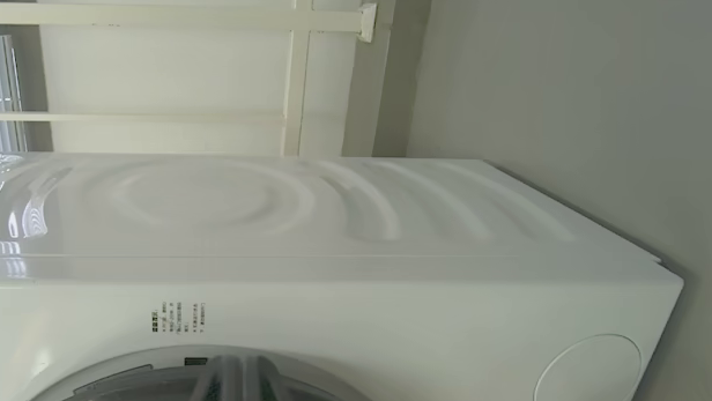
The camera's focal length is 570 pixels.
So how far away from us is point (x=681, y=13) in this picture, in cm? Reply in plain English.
Measured from the camera, point (x=681, y=13) is 60.1cm away.
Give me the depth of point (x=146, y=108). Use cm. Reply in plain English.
The estimated depth of point (x=146, y=108) from the camera is 108.2cm.
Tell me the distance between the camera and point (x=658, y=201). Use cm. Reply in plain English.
Point (x=658, y=201) sits 61.1cm from the camera.
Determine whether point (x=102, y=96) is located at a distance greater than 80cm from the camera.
yes
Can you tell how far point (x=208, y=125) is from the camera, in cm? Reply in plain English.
The distance from the camera to point (x=208, y=125) comes out to 112.5cm.
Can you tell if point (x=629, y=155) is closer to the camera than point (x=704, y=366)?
no
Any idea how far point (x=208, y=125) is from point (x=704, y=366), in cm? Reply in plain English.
The real-world distance between point (x=208, y=125) and point (x=704, y=366) is approximately 87.2cm.
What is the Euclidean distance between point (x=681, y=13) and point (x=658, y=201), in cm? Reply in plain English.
Point (x=681, y=13) and point (x=658, y=201) sit about 16.8cm from each other.
